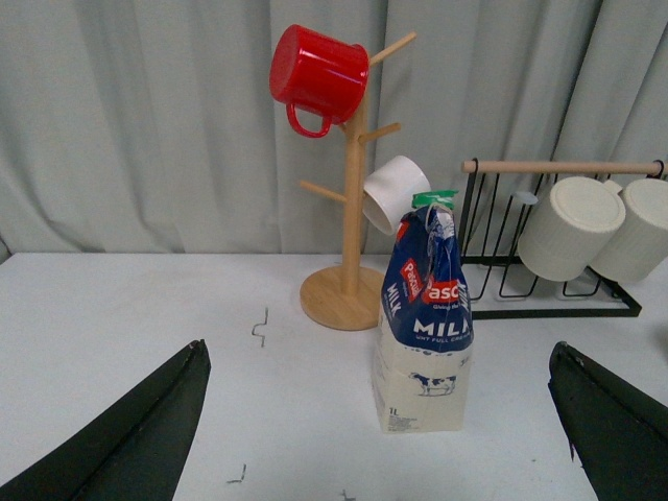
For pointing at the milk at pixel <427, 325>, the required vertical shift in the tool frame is down.
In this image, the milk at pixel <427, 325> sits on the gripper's right.
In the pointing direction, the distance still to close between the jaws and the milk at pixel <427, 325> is 0.154 m.
